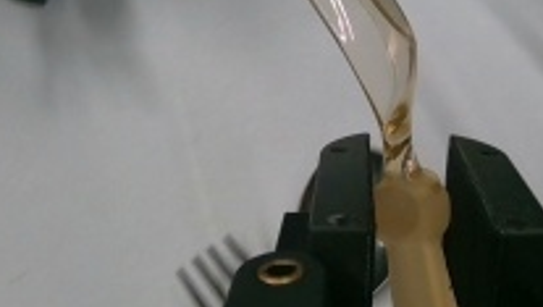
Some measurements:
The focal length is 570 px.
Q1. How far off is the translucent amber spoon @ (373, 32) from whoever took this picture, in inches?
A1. about 4.2 inches

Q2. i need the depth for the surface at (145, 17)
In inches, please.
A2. about 10.6 inches

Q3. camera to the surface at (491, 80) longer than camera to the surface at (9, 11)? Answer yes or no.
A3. no

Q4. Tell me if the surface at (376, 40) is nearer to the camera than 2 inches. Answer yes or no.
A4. no

